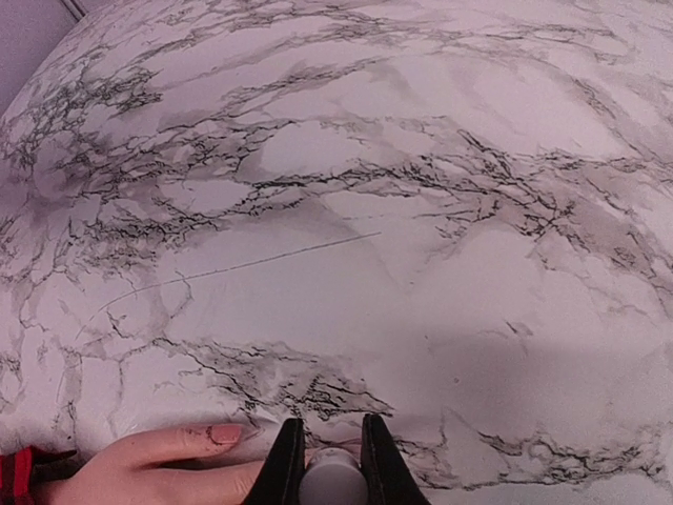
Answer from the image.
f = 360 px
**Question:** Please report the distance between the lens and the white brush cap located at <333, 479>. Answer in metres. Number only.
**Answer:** 0.063

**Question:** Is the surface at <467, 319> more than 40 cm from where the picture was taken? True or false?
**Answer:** false

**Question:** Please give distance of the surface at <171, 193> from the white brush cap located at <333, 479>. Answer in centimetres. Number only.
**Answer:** 21.7

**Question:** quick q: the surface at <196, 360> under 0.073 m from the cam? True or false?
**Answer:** false

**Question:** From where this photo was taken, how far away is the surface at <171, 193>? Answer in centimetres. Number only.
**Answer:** 23.2

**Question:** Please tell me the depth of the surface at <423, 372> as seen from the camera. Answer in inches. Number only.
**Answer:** 5.9

